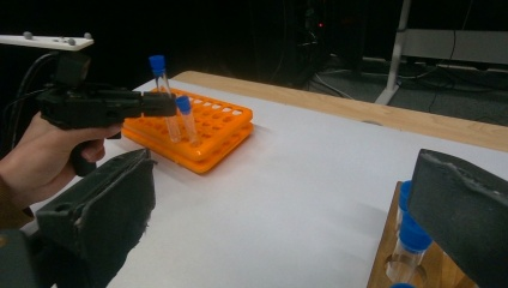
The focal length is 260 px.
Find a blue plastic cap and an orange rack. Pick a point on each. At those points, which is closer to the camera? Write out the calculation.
Blue plastic cap: at (415, 238), depth ~ 13.2 cm
Orange rack: at (223, 118), depth ~ 39.6 cm
Depths: 13.2 < 39.6
Closer to the camera: blue plastic cap
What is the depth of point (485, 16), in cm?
144.5
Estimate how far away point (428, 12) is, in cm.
155.3
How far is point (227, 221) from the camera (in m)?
0.304
